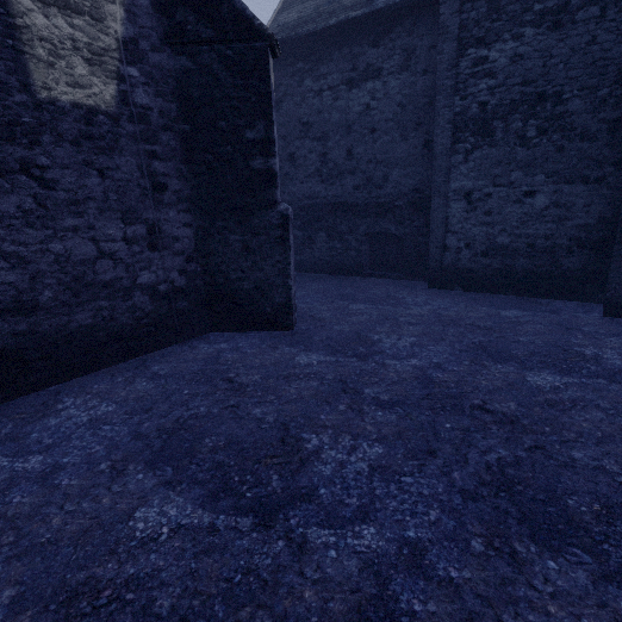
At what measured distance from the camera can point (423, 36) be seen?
9.90 metres

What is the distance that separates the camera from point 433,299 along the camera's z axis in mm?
9314

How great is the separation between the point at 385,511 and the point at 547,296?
318 inches

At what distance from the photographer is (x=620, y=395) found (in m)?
4.34

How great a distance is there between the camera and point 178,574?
2485 millimetres

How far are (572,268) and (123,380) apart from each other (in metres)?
9.30

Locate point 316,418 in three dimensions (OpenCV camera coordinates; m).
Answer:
(0.07, 1.23, 4.26)

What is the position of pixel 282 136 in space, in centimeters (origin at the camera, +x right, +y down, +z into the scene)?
(-90, -585, 1323)

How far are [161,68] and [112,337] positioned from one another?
4269 mm

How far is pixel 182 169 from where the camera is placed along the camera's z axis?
6760 mm

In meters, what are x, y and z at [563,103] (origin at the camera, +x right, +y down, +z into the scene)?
(5.30, -4.34, 7.92)

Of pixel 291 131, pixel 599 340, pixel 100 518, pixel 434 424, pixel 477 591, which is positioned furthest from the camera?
pixel 291 131

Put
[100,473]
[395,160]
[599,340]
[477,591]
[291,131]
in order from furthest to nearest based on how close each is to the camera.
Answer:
[291,131], [395,160], [599,340], [100,473], [477,591]

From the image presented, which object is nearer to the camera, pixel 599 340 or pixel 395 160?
pixel 599 340

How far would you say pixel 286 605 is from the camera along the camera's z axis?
222 centimetres

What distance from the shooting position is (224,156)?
6.71 meters

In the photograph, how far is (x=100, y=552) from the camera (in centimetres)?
271

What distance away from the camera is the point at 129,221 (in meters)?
6.14

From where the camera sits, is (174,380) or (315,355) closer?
(174,380)

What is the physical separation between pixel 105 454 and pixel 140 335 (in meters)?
2.90

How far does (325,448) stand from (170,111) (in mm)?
5868

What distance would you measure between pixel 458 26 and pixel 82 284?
31.2ft
